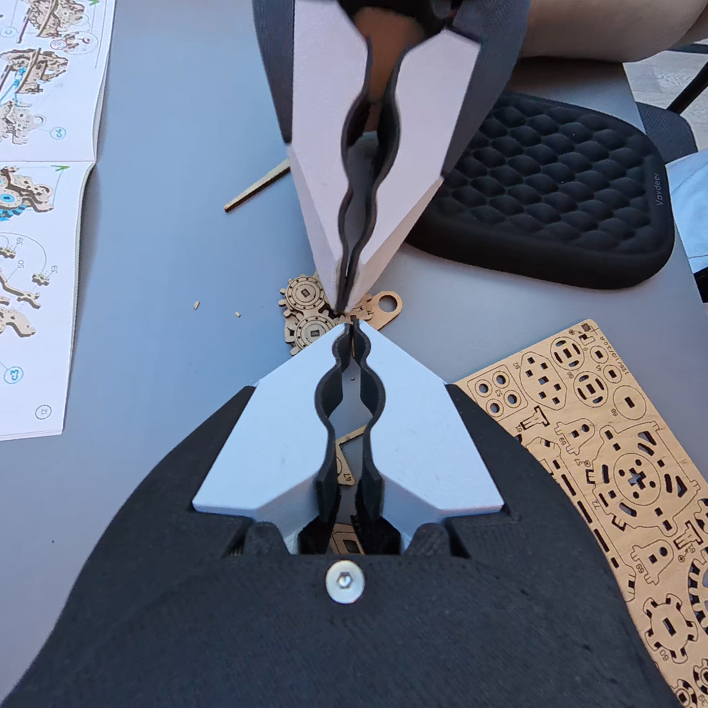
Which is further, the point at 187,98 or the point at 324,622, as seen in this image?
the point at 187,98

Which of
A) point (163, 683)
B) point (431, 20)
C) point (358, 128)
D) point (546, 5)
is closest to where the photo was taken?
point (163, 683)

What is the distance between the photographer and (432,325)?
7.05 inches

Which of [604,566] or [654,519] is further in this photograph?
[654,519]

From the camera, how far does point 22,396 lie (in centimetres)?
14.9

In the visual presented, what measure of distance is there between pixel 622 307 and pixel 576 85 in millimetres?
182

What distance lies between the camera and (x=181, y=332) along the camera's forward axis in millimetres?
165

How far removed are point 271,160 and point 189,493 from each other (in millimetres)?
199

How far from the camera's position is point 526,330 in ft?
0.60

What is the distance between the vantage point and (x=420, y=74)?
0.379ft

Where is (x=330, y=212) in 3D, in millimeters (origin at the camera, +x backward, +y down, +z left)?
(-130, -56, 10)

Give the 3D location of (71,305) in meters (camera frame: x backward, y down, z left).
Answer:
(-0.161, -0.024, 0.139)

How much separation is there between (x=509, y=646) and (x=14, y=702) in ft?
0.21

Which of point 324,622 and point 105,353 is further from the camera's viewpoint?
point 105,353

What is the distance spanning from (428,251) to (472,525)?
160 mm

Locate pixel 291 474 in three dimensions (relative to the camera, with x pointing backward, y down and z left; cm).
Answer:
(-7.1, 2.6, 1.4)

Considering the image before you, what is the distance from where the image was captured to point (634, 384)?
17.7 cm

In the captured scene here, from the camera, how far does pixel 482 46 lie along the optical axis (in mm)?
114

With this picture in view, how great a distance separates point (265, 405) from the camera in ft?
0.29

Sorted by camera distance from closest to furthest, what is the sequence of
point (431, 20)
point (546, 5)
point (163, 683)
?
point (163, 683) → point (431, 20) → point (546, 5)

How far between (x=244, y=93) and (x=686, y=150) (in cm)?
53.2

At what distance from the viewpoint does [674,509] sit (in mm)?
159

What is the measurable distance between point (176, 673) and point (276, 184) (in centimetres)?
21.1
